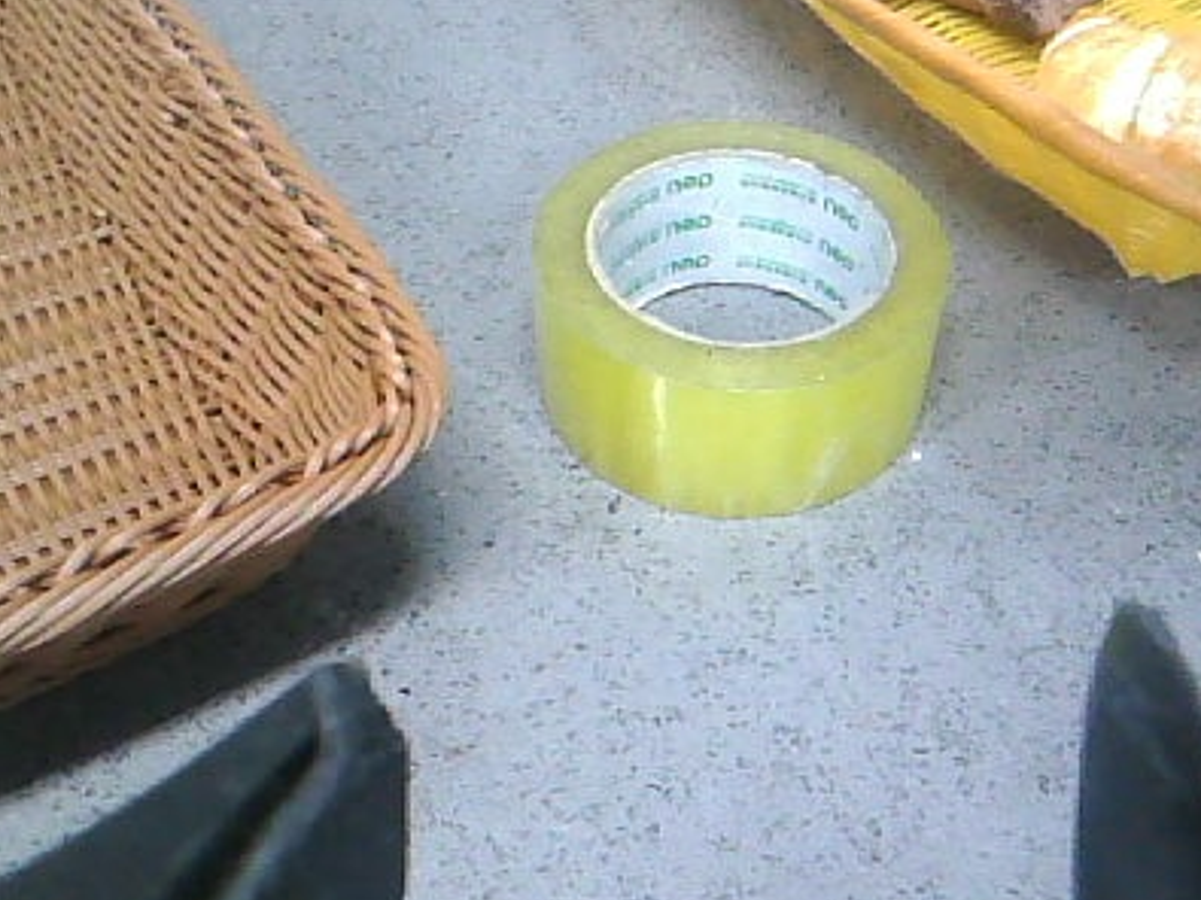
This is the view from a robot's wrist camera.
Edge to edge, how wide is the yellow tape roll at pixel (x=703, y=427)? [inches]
About 4.0in, judging by the image.

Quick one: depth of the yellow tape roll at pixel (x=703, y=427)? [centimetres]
Estimated at 36.7cm.

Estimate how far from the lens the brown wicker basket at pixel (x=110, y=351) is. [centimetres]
It's 39.6cm away.

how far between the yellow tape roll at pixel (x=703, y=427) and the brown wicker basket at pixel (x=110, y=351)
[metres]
Around 0.162m, point to point.

